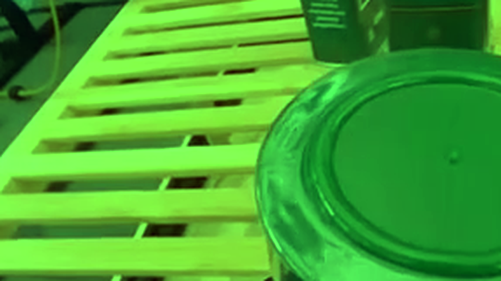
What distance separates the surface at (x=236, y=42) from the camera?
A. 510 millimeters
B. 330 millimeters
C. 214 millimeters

B

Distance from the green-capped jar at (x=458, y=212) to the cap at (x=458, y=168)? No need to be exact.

6 millimeters.

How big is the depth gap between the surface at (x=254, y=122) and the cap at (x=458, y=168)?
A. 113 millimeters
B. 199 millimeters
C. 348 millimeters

B

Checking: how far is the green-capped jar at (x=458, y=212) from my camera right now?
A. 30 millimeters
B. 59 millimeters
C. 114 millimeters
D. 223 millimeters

B

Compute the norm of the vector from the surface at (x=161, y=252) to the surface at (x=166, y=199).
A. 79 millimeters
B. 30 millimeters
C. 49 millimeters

B

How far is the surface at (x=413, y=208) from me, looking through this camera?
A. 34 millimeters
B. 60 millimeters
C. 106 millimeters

B

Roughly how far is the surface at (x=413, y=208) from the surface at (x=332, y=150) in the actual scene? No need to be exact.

13 millimeters.

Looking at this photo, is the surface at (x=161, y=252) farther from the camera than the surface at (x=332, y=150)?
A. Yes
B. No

A

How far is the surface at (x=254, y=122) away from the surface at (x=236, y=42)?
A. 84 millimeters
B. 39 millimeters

A

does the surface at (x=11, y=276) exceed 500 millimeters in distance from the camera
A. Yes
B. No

B

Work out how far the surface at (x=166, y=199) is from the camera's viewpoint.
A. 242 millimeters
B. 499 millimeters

A

